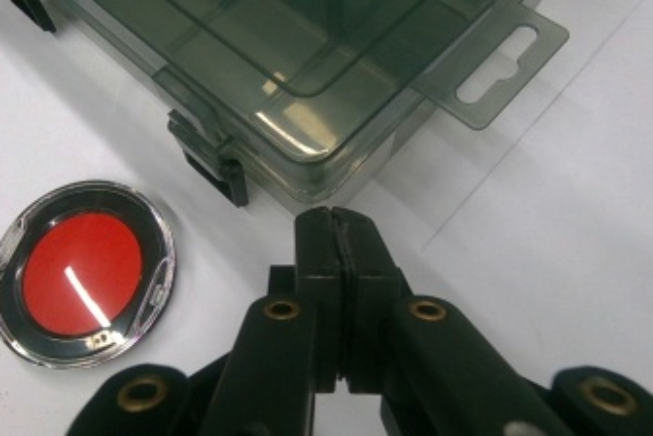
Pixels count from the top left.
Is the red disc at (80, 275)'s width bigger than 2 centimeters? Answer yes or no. yes
